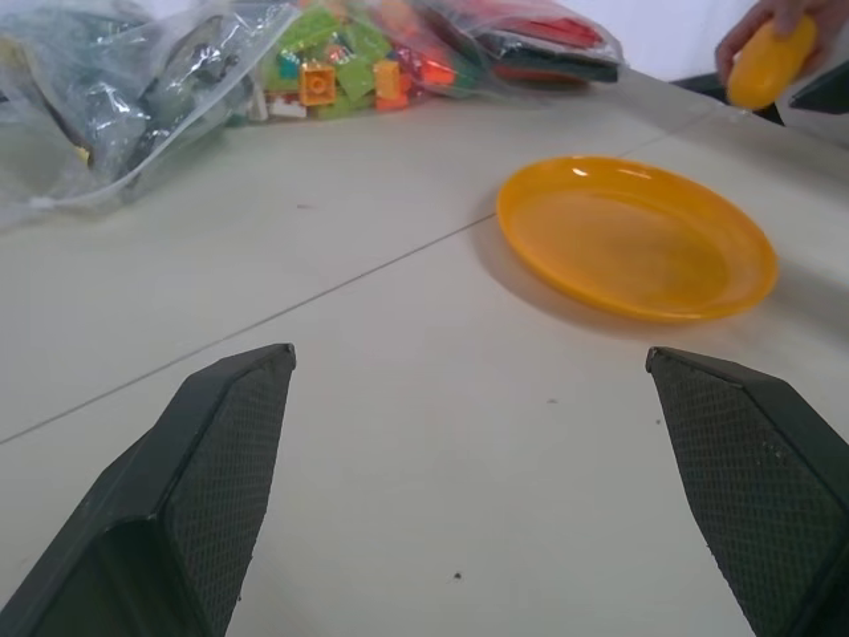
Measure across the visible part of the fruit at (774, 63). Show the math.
Actual size ≈ 6.0 cm
Edge pixels: (748, 40), (794, 80)
Size in the image = √((794 − 748)² + (80 − 40)²) = 61 px
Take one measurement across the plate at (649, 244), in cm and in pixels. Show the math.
Actual size ≈ 19.1 cm
Edge pixels: (497, 201), (776, 281)
Size in the image = √((776 − 497)² + (281 − 201)²) = 290 px
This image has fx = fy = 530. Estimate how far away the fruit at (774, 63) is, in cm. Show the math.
Distance = focal length × actual size ÷ size in the image = 530 × 6.0 ÷ 61 = 52.1 cm
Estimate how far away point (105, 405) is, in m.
0.25
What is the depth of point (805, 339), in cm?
32.6
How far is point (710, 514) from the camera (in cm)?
8.1
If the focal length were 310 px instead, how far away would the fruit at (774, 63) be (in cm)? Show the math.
Distance = focal length × actual size ÷ size in the image = 310 × 6.0 ÷ 61 = 30.5 cm
